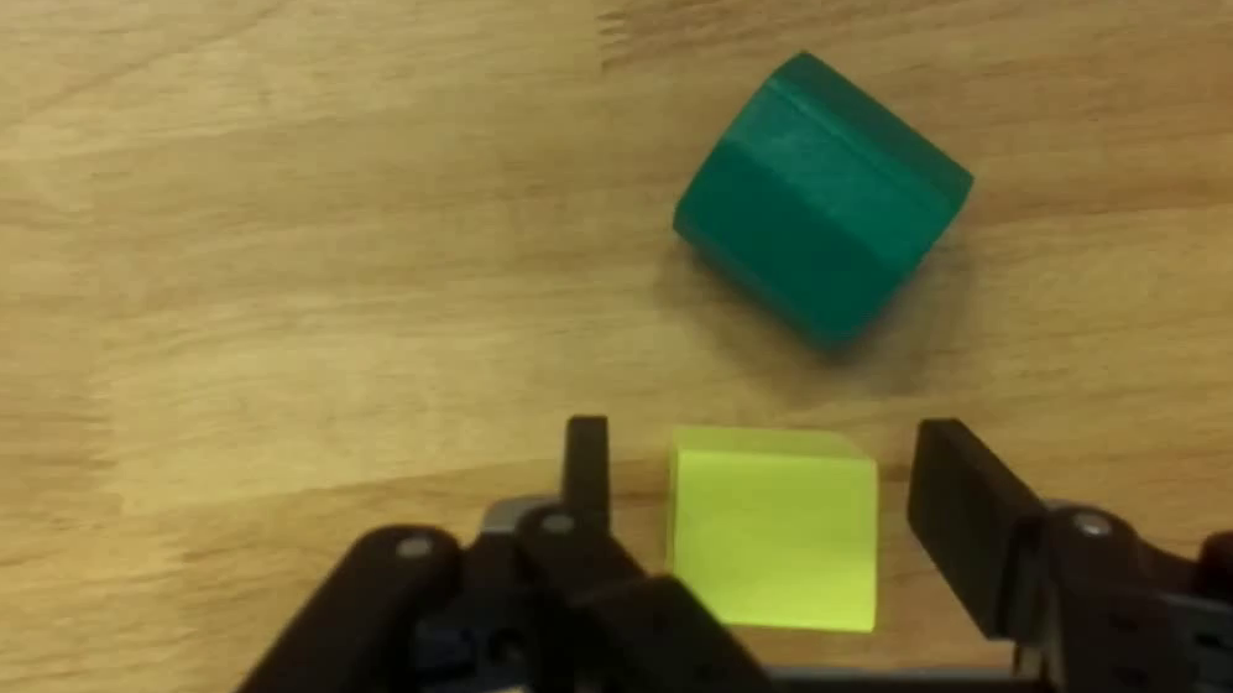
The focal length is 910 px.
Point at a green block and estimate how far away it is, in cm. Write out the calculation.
Pixel: (821, 201)
Edges: (727, 131), (911, 272)
Apparent size = sqrt((911 - 727)^2 + (272 - 131)^2) = 232 px
Physical size ≈ 3.7 cm
Depth = focal length * physical size / apparent size = 910 * 3.7 / 232 = 14.5 cm
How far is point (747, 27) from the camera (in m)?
0.189
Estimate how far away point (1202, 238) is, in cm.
18.2
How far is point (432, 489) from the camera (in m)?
0.183
